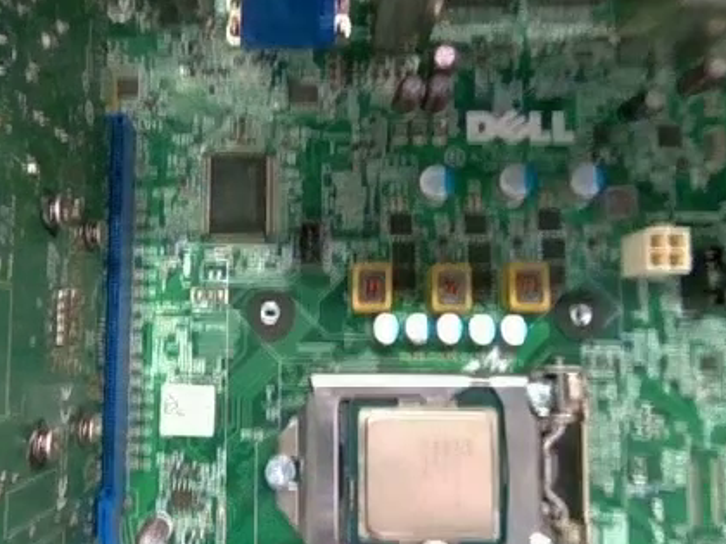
Operator: Give the depth of the green motherboard at column 254, row 99 relative to the camera. Answer in millimeters.
Robot: 170
Operator: Which is farther out, pixel column 70, row 37 or the cpu at column 427, row 474?
Robot: cpu at column 427, row 474
Operator: How far does the camera sit from pixel column 498, row 107, in millimeters?
Robot: 176
Operator: If you measured straight from the cpu at column 427, row 474 to the green motherboard at column 254, row 99 with a ruler, what would you get, in millimeters?
Robot: 100
Operator: camera to the metal-framed socket at column 332, row 474 distance pls
Answer in millimeters.
Robot: 159
Operator: Is pixel column 322, row 411 at less than 300mm from the camera?
Robot: yes
